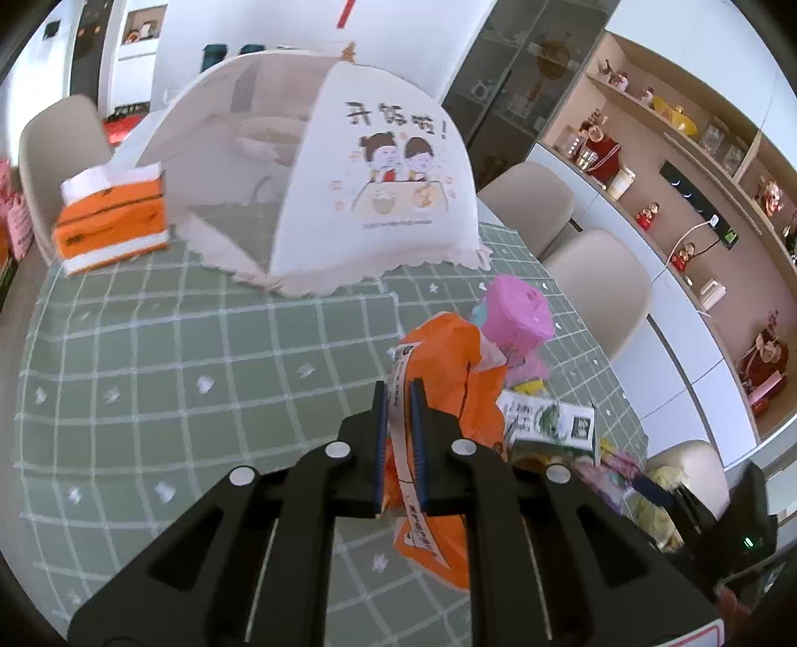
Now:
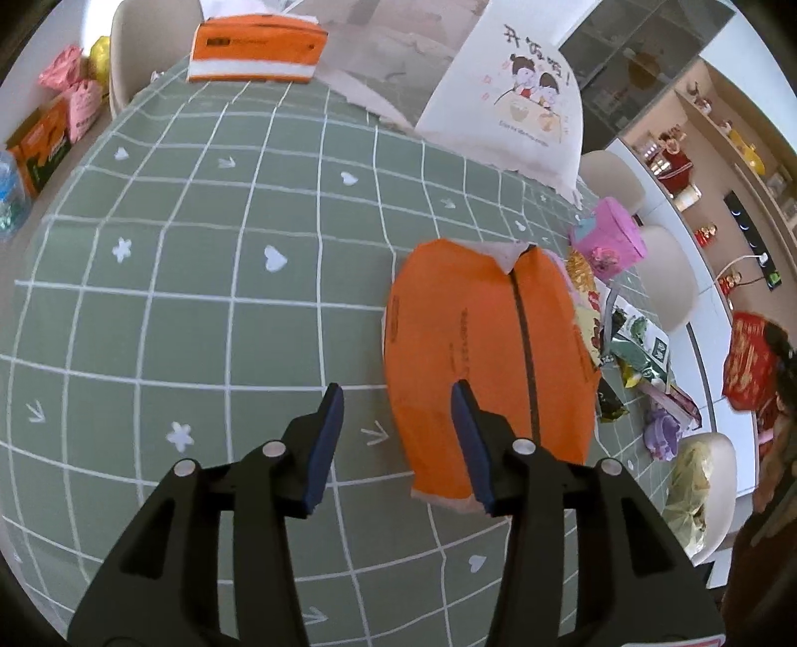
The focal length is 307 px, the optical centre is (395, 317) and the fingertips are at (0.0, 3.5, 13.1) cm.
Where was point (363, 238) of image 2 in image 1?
[225, 454]
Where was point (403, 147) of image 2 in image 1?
[253, 319]
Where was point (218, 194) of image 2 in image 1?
[114, 431]
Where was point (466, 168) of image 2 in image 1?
[323, 313]
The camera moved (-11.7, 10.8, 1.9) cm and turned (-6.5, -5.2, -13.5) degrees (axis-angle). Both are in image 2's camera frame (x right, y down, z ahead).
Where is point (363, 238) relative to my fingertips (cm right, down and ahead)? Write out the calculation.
In image 1: (225, 454)
Lens distortion: too large to triangulate
Estimated depth: about 20.9 cm
Right of the camera = (x - centre x) * depth / focal length = (363 - 395) * 20.9 / 307 = -2.2 cm
Down from the camera = (y - centre y) * depth / focal length = (238 - 317) * 20.9 / 307 = -5.4 cm
From the fingertips = (right, down, depth) - fingertips = (-2.2, -5.4, 20.9) - (0.0, 3.5, 13.1) = (-2.2, -8.9, 7.8) cm
Would the fingertips close on that exact spot? no
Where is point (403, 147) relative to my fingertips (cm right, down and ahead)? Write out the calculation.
In image 1: (253, 319)
Lens distortion: too large to triangulate
Estimated depth: about 27.2 cm
Right of the camera: about 0.8 cm
Down from the camera: about -17.0 cm
From the fingertips = (right, down, depth) - fingertips = (0.8, -17.0, 27.2) - (0.0, 3.5, 13.1) = (0.8, -20.5, 14.1) cm
Would the fingertips close on that exact spot? no
